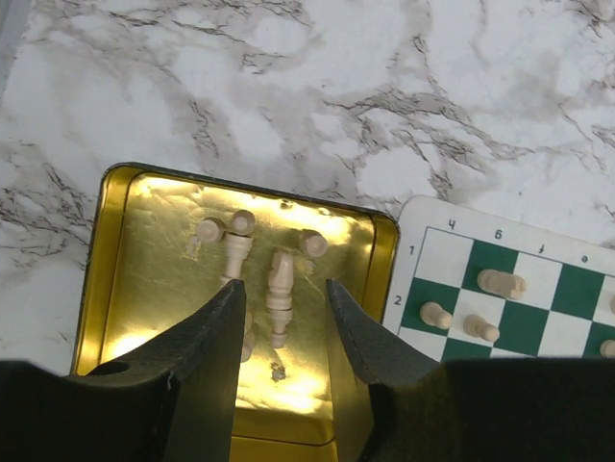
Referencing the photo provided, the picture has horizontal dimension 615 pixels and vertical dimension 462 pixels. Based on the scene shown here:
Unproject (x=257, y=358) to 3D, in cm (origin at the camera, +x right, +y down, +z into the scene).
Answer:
(-3.5, 8.8, 28.7)

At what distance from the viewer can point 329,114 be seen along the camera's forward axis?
290 millimetres

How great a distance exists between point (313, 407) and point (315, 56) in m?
0.246

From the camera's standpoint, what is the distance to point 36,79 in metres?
0.268

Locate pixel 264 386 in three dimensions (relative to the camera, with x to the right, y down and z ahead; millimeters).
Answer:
(-30, 108, 288)

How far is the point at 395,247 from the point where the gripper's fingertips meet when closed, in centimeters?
11.2

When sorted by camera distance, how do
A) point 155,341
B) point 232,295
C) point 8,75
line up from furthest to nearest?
1. point 8,75
2. point 232,295
3. point 155,341

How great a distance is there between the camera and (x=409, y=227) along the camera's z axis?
11.75 inches

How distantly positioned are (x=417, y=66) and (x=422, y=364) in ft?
0.880

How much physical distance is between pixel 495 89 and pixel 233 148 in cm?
19.4

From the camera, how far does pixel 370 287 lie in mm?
280

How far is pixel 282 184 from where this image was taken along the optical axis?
0.946 feet

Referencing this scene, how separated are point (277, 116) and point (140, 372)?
0.788ft

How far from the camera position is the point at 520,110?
1.004 feet

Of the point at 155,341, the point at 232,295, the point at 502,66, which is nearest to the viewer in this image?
the point at 155,341

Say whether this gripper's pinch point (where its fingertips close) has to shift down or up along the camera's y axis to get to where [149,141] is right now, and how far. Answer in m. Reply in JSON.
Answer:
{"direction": "up", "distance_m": 0.080}

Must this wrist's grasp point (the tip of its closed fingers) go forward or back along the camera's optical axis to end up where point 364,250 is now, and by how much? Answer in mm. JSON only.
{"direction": "forward", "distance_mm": 145}

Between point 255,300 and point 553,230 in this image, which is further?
point 553,230

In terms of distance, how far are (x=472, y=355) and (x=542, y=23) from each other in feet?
0.820

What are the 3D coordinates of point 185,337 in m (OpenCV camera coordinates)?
(-0.027, 0.023, 0.091)

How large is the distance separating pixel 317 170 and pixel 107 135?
14.2 cm

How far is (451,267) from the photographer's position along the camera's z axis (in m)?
0.303

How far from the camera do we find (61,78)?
269 millimetres

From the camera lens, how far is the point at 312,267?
289 millimetres

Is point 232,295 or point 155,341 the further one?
point 232,295

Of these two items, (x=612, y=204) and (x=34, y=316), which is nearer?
(x=34, y=316)

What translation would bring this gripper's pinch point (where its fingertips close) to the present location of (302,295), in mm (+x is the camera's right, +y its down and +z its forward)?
(5, 25, 141)
